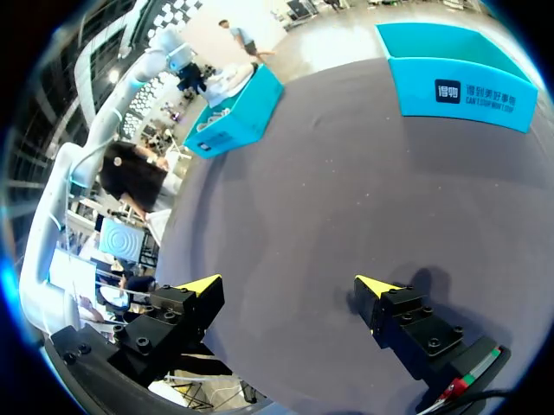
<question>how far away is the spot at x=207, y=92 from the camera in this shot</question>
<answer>54.6 cm</answer>
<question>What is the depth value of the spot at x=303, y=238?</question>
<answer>33.5 cm</answer>
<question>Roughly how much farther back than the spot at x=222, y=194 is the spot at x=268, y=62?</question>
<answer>284.9 cm</answer>
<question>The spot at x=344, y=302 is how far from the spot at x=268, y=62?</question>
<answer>505.3 cm</answer>
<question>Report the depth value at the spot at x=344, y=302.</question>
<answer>25.1 cm</answer>
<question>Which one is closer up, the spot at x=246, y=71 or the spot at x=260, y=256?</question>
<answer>The spot at x=260, y=256</answer>
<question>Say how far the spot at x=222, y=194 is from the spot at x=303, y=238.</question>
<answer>34.3 cm</answer>
